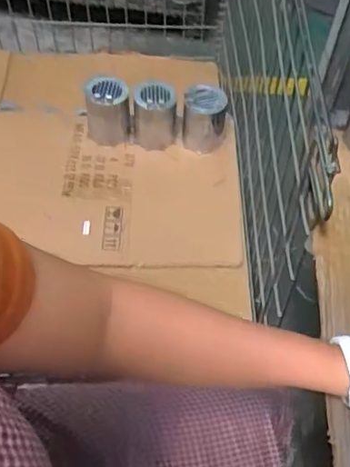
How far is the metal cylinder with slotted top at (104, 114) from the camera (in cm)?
116.0
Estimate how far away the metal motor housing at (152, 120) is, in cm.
116.5
